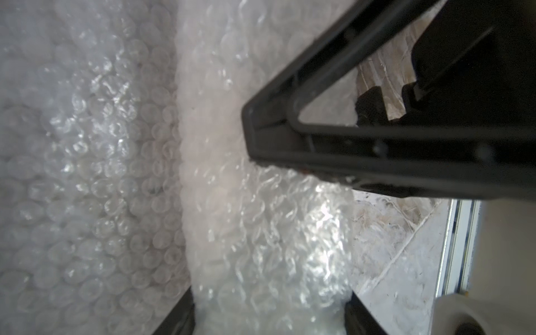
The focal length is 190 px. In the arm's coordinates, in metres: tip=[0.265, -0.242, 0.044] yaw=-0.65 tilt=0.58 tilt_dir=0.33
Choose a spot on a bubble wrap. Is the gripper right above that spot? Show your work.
Bubble wrap: pixel (93, 272)
Spot straight below the gripper: (248, 254)
Error right in the image ~ -0.084 m
Error up in the image ~ 0.003 m
Image right, in the arm's axes = (cos(yaw), sin(yaw)) = (cos(-0.65), sin(-0.65)) = (0.796, -0.605)
Image up, in the arm's axes = (-sin(yaw), cos(yaw)) = (0.605, 0.796)
Move = error right * image right + error up * image up = -0.084 * (0.796, -0.605) + 0.003 * (0.605, 0.796) = (-0.065, 0.053) m
Target = tip + move = (0.265, -0.242) + (-0.065, 0.053) = (0.200, -0.189) m
Distance to move = sqrt((-0.065)**2 + 0.053**2) = 0.084 m
Lined up (within 0.02 m)? 0.084 >= 0.02, so no
